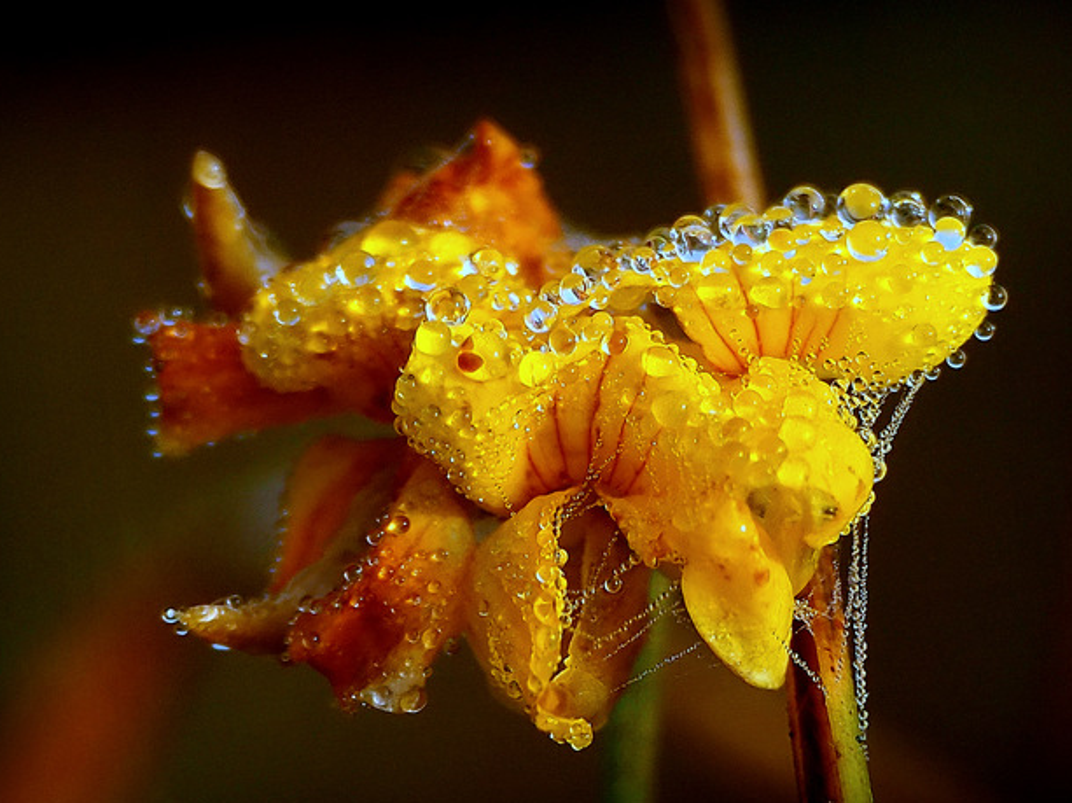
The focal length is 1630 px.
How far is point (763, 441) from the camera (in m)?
0.043
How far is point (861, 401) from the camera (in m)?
0.047
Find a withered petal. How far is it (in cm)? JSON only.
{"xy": [392, 599], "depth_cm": 4.6}
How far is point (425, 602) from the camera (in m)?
0.046
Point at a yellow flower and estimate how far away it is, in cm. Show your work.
Location: (562, 424)
Opposite edges: (163, 445), (995, 305)
Span in pixels = sqrt((995 - 163)^2 + (445 - 305)^2) = 844 px
True span: about 2.4 cm
Depth = focal length * true span / span in pixels = 1630 * 2.4 / 844 = 4.6 cm
